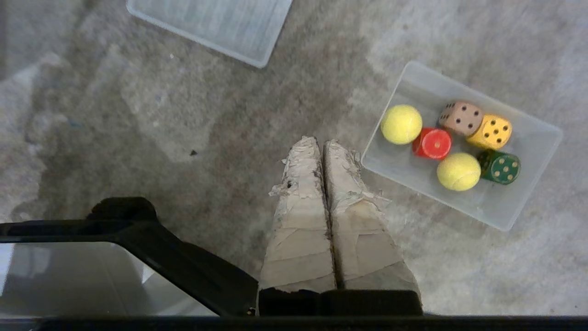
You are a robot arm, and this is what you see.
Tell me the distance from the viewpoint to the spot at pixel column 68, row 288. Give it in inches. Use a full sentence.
Relative to the camera, the spot at pixel column 68, row 288 sits at a depth of 12.9 inches.
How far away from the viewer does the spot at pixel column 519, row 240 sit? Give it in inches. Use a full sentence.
The spot at pixel column 519, row 240 lies at roughly 21.3 inches from the camera.
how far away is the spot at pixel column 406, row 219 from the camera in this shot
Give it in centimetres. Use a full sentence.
The camera is separated from the spot at pixel column 406, row 219 by 54.9 centimetres.
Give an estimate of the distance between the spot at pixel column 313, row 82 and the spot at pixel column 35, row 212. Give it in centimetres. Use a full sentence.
The Euclidean distance from the spot at pixel column 313, row 82 to the spot at pixel column 35, row 212 measures 61.4 centimetres.
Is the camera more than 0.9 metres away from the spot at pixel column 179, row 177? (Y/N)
N
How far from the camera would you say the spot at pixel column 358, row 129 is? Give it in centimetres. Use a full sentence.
In this image, the depth of the spot at pixel column 358, row 129 is roughly 53.6 centimetres.
